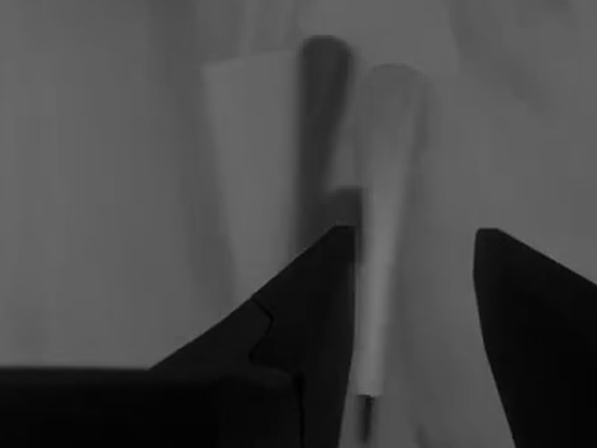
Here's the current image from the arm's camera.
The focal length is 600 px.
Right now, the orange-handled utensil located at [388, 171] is 81 millimeters from the gripper tips.
